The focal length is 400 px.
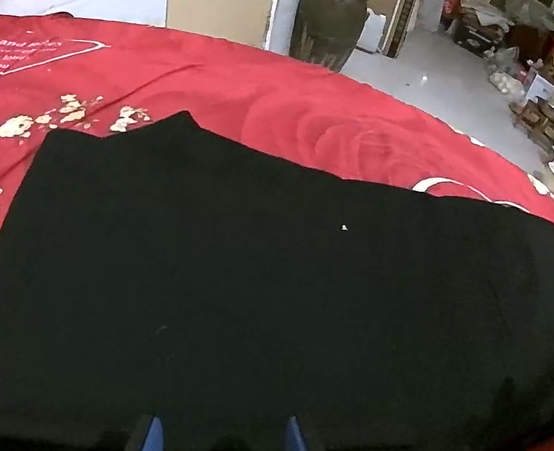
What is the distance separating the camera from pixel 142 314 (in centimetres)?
16.7

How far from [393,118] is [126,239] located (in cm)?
33.8

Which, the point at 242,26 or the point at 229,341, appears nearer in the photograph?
the point at 229,341

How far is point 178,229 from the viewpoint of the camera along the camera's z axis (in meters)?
0.202

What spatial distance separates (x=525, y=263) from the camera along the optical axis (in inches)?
10.15

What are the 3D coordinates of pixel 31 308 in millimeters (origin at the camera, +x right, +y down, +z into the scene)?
(-113, 34, 155)

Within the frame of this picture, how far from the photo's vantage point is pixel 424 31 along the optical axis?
3.812 meters

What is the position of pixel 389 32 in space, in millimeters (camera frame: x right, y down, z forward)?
(797, -1356, 2439)

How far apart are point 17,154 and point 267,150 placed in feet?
0.603

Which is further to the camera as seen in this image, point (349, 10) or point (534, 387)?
point (349, 10)

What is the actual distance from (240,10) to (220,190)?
132.9cm

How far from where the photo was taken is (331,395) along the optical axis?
0.166 m

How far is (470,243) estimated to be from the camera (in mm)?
264

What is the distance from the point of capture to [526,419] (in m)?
0.175

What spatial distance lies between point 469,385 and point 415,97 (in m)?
2.269

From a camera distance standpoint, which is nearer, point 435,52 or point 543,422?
point 543,422

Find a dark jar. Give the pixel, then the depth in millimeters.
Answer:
(324, 22), 1755 millimeters

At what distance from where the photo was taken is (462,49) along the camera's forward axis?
3866 millimetres
